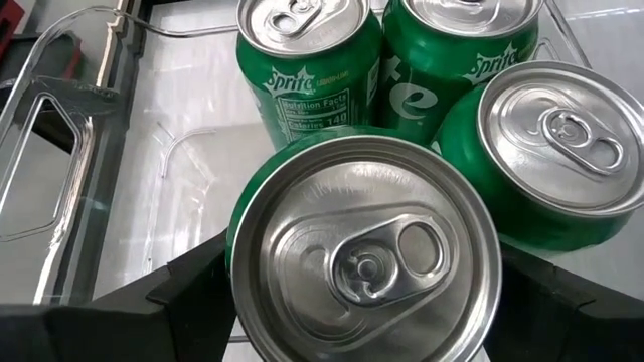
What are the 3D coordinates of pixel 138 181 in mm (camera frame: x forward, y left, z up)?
(253, 145, 2)

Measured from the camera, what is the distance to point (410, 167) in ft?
0.253

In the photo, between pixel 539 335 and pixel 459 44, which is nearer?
pixel 539 335

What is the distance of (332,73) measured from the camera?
0.399ft

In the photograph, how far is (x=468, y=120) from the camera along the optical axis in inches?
4.03

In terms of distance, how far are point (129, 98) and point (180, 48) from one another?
68 mm

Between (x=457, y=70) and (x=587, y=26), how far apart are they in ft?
0.884

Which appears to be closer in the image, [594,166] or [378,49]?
[594,166]

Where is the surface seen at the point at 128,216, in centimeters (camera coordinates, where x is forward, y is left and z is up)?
(24.1, 14.6, -2.4)

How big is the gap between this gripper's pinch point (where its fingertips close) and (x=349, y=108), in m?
0.057

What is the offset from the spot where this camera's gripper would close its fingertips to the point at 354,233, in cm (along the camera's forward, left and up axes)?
(-3.7, 0.3, 0.8)

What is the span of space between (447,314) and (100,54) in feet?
1.180

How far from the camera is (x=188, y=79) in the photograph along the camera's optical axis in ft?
0.960

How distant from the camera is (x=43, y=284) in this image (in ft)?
0.696

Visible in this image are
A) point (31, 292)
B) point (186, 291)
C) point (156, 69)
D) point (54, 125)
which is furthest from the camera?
point (156, 69)

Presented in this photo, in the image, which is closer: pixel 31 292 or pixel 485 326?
pixel 485 326

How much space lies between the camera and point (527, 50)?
12.5cm

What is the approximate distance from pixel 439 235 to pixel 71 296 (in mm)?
253

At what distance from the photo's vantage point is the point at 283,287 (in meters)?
0.071

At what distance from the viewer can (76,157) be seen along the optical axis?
0.255m

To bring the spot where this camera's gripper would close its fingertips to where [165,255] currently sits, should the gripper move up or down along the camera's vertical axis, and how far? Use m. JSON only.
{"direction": "down", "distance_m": 0.031}

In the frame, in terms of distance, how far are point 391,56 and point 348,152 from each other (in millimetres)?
75

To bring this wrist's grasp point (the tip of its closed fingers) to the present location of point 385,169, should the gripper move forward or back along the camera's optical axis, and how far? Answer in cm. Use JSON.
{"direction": "back", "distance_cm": 3.2}

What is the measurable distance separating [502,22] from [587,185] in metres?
0.066

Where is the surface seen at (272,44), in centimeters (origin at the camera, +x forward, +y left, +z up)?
(12.0, 1.9, 5.2)

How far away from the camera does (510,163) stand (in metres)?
0.094

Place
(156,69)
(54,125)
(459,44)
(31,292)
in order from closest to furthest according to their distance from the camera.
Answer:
(459,44) < (31,292) < (54,125) < (156,69)
